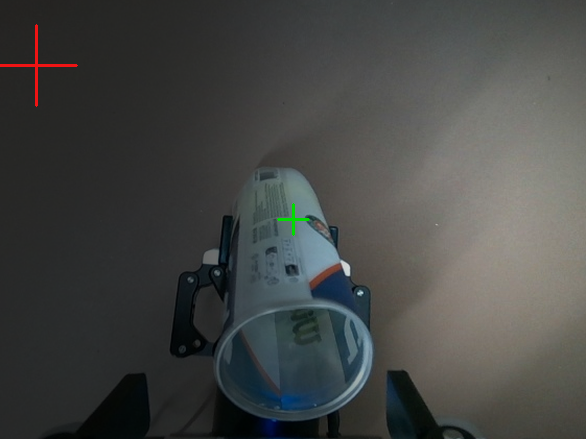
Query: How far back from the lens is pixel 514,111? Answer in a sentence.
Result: In camera coordinates, pixel 514,111 has a depth of 14 inches.
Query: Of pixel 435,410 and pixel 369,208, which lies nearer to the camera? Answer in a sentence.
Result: Between pixel 369,208 and pixel 435,410, the nearer to the camera turns out to be pixel 369,208.
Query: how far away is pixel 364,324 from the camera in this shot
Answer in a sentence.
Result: In this image, the depth of pixel 364,324 is roughly 7 inches.
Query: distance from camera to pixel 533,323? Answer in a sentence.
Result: In camera coordinates, pixel 533,323 has a depth of 17 inches.
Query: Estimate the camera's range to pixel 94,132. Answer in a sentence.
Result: Along the camera's viewing axis, pixel 94,132 is 14 inches out.
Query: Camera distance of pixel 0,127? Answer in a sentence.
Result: From the lens, pixel 0,127 is about 14 inches away.
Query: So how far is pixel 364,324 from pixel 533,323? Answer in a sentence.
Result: The real-world distance between pixel 364,324 and pixel 533,323 is approximately 14 inches.
